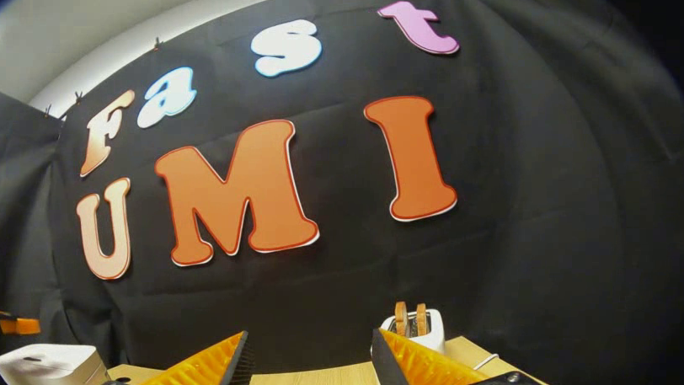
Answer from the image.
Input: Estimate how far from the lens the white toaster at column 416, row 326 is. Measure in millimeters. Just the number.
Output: 435
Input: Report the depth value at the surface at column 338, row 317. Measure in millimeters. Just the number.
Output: 562
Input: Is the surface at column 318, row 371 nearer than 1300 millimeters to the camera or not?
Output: Yes.
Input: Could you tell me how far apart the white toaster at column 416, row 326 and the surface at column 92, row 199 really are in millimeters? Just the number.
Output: 1002
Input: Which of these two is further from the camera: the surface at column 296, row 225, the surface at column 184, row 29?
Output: surface at column 184, row 29
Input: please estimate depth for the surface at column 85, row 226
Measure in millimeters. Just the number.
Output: 581
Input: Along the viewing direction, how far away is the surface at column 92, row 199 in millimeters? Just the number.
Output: 596
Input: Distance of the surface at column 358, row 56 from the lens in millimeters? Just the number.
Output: 647
